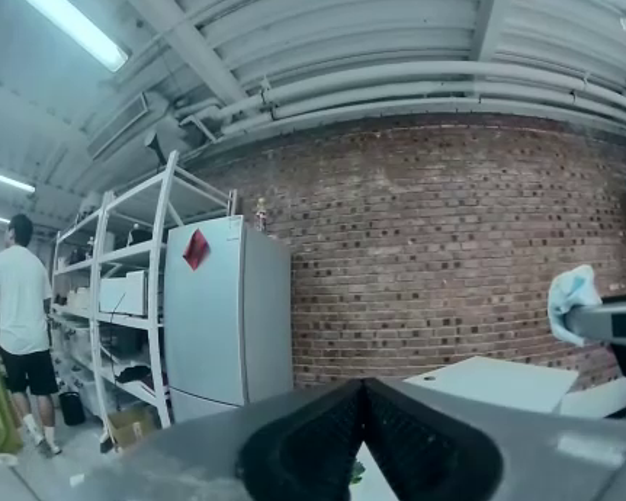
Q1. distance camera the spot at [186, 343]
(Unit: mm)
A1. Around 1042 millimeters.

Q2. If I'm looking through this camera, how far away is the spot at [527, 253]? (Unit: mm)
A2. Around 945 millimeters.

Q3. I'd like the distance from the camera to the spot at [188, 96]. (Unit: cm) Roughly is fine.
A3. Around 163 centimeters.

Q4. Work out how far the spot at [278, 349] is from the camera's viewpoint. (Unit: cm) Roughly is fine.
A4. Around 119 centimeters.

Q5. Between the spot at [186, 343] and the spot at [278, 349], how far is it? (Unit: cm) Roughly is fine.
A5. Around 49 centimeters.

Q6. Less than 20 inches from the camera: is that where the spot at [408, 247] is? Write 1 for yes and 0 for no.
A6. 0

